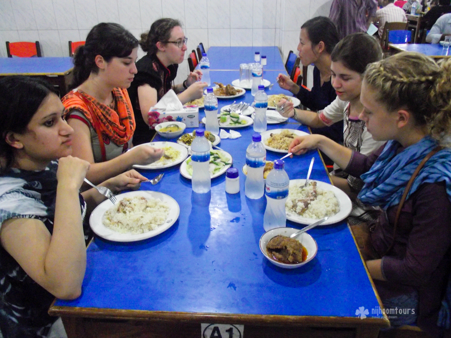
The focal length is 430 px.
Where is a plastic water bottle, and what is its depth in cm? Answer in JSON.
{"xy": [275, 197], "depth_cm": 119.0}
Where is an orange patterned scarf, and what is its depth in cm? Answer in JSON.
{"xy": [104, 114], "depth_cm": 160.8}
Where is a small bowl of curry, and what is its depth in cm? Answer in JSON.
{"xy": [287, 247], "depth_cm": 111.0}
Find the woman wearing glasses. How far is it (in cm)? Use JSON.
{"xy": [161, 74], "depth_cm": 226.6}
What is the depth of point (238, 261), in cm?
111.4
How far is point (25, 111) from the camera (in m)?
1.112
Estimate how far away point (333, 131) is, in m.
2.122
